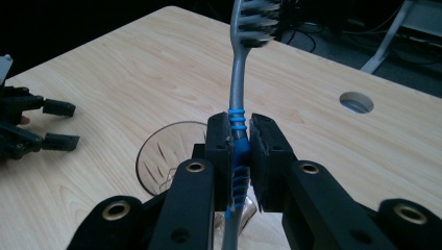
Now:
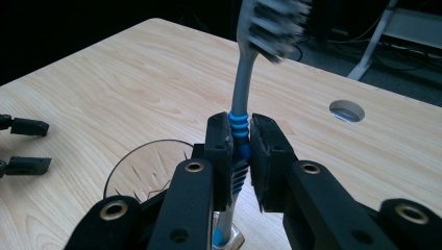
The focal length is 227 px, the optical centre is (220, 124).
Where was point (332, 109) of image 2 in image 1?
[341, 101]
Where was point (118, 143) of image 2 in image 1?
[138, 125]
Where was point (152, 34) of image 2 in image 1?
[169, 22]
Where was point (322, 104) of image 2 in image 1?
[332, 95]
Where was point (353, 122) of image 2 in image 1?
[362, 113]
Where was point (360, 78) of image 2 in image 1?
[374, 71]
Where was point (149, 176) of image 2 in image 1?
[171, 154]
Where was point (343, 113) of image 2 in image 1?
[352, 104]
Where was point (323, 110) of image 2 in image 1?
[333, 101]
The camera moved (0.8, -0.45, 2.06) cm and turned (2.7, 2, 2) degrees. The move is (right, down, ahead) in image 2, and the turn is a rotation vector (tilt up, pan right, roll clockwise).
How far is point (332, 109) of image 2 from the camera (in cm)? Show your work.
In image 1: (341, 101)
Lens distortion: small
With the camera's turn undone = (341, 101) rotated by (-2.7, -2, -2) degrees = (330, 108)
Parallax in x = 330 − 332 = -2 px, too small to triangulate
Depth ≈ 36.1 cm
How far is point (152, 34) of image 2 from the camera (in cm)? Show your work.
In image 1: (169, 22)
Lens distortion: small
With the camera's turn undone = (169, 22) rotated by (-2.7, -2, -2) degrees = (158, 36)
Parallax in x = 158 − 152 = 6 px, too small to triangulate
Depth ≈ 55.1 cm
